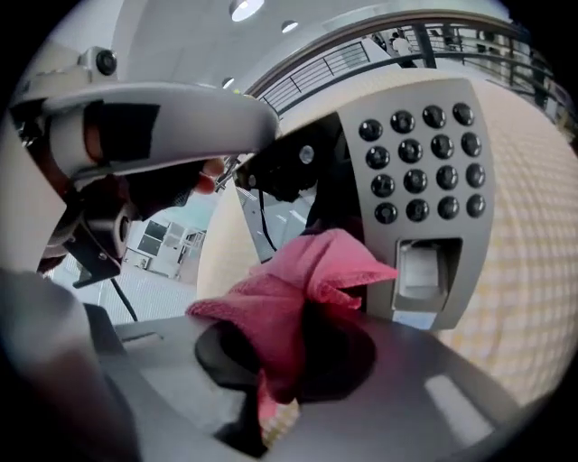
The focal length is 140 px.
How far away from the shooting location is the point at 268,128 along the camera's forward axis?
61 millimetres

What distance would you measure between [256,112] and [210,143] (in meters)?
0.03

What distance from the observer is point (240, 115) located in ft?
0.16

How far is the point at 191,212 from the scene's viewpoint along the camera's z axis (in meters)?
1.91

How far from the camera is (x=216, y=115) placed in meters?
0.04

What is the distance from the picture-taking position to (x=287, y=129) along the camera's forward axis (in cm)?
44.9

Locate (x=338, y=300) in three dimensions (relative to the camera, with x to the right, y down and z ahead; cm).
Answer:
(3.1, 4.5, 7.8)

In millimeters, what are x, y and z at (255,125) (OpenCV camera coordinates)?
(-16, -50, 55)

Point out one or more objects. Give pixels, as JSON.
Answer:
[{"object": "crumpled pink cloth", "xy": [293, 290]}]

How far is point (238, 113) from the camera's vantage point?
0.05 meters

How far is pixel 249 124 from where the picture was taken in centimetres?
5.3

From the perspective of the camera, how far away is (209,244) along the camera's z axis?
429mm
